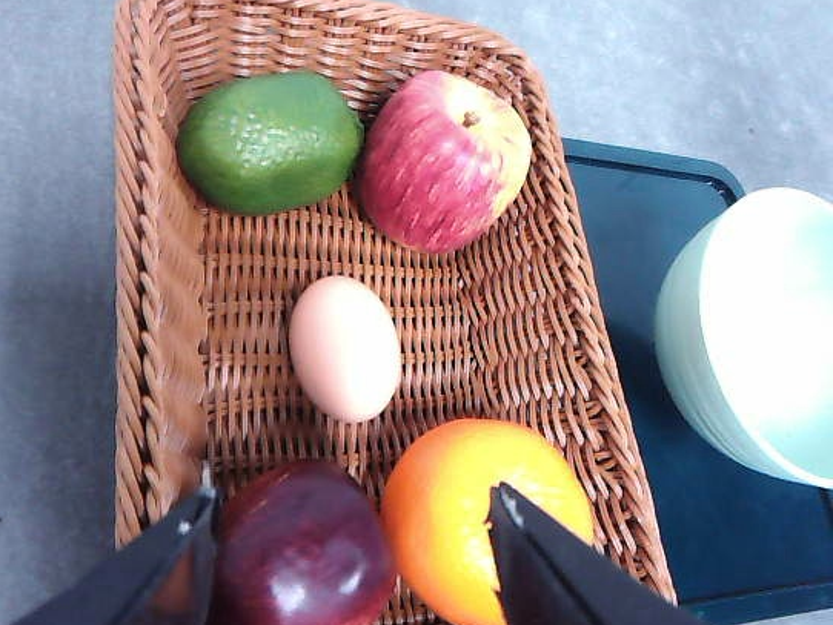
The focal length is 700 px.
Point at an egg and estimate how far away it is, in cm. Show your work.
Location: (345, 347)
Endpoints: (336, 275), (354, 423)
Size in the image = sqrt((354 - 336)^2 + (423 - 275)^2) = 149 px
Real size ≈ 6.0 cm
Distance = focal length * real size / size in the image = 700 * 6.0 / 149 = 28.2 cm
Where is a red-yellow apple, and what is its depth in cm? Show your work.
Location: (444, 158)
Endpoints: (391, 239), (489, 91)
Size in the image = sqrt((489 - 391)^2 + (239 - 91)^2) = 178 px
Real size ≈ 7.7 cm
Distance = focal length * real size / size in the image = 700 * 7.7 / 178 = 30.3 cm
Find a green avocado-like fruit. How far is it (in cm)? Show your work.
Location: (269, 142)
Endpoints: (180, 164), (359, 122)
Size in the image = sqrt((359 - 180)^2 + (164 - 122)^2) = 184 px
Real size ≈ 7.7 cm
Distance = focal length * real size / size in the image = 700 * 7.7 / 184 = 29.3 cm
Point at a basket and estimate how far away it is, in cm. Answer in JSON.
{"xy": [157, 278], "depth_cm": 23.3}
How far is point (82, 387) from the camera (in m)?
0.274
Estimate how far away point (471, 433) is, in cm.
25.9
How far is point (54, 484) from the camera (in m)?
0.259
